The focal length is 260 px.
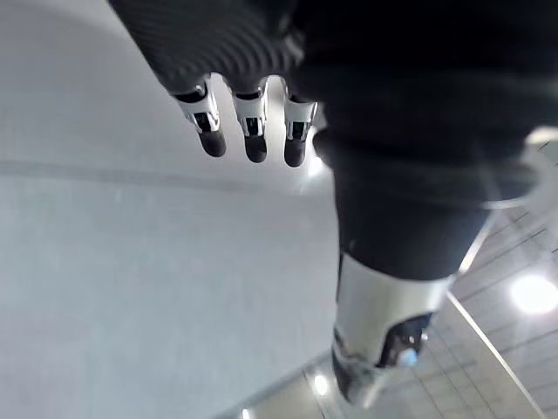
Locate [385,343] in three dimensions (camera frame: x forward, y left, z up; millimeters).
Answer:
(82, -31, -39)

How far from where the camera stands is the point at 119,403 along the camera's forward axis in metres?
0.400

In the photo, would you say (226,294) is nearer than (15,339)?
No

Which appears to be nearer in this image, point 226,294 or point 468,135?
point 468,135

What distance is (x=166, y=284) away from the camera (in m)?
0.565

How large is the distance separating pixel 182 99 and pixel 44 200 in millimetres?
579

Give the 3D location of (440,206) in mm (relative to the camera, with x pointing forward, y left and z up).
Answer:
(55, -32, 2)

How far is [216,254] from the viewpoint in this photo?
0.701 metres

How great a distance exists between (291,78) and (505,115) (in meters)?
0.043

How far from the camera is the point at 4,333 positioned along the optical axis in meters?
0.371

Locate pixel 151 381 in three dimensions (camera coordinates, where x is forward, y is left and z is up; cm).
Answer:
(44.5, 22.8, -27.6)

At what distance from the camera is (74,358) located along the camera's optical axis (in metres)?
0.402

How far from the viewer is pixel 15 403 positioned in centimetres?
33.2

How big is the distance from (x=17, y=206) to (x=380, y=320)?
67.9cm

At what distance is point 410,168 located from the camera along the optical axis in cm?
5.3

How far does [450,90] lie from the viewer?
0.047 metres

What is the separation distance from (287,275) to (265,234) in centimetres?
15.8

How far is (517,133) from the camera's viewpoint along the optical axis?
4.9 cm

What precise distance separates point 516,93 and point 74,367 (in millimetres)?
560

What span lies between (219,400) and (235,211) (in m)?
0.522

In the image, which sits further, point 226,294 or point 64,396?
point 226,294

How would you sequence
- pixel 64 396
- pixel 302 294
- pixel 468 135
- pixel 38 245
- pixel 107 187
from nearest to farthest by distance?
pixel 468 135, pixel 64 396, pixel 38 245, pixel 107 187, pixel 302 294

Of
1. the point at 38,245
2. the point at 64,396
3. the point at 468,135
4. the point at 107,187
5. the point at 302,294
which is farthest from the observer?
the point at 302,294
